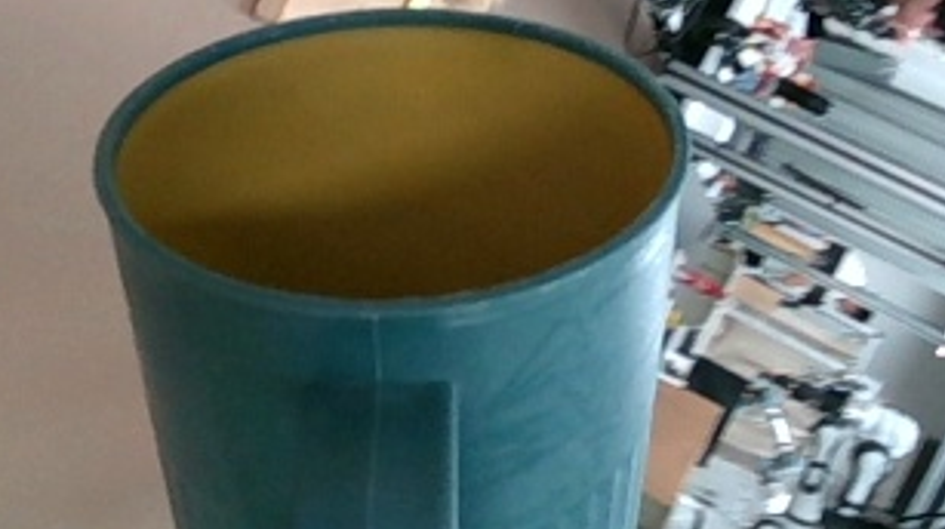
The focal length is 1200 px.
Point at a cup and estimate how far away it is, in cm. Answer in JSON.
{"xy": [395, 216], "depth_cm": 20.7}
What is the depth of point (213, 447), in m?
0.15
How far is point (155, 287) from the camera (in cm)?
14.7
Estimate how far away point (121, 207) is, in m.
0.15
